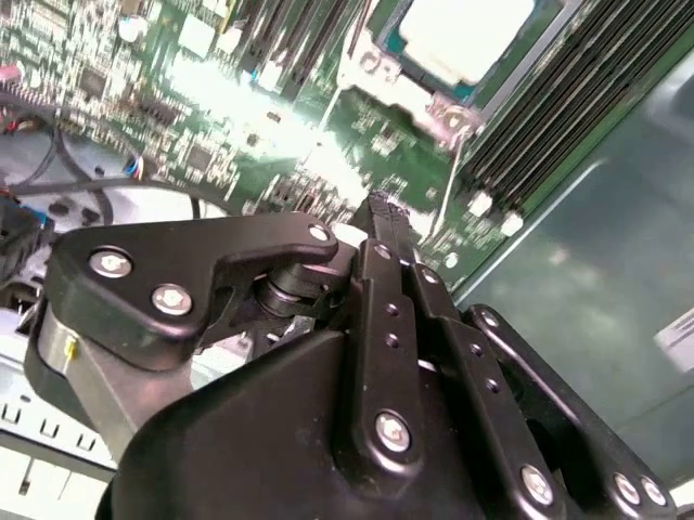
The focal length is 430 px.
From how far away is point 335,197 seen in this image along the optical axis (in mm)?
230

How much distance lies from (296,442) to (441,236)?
0.191 meters

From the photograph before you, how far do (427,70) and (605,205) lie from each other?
0.100 m

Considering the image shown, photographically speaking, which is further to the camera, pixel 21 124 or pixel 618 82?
pixel 21 124

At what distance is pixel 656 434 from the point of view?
310mm

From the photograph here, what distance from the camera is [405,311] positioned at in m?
0.097

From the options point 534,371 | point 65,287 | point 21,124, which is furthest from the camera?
point 21,124

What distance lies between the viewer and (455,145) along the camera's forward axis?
21.0cm

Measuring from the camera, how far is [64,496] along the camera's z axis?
1.461 ft

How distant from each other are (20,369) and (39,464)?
31.1 centimetres

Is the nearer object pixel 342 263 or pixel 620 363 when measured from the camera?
pixel 342 263

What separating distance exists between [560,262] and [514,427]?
0.169 meters

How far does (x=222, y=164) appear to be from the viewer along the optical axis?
0.223m

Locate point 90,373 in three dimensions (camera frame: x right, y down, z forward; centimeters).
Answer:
(-4.0, 1.8, 6.8)

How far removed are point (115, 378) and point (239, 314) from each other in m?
0.038

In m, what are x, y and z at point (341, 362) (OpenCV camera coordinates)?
(-0.001, 0.020, 0.082)

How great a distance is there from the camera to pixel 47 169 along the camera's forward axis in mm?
221

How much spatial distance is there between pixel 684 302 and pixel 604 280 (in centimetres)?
5.4

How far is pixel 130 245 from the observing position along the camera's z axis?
77 mm

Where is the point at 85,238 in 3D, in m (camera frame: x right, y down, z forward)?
(-0.044, -0.003, 0.073)

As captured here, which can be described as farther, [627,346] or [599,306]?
[627,346]

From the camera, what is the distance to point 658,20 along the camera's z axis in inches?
6.98

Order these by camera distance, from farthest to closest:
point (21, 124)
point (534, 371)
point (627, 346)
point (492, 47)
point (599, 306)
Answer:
point (627, 346)
point (599, 306)
point (21, 124)
point (492, 47)
point (534, 371)
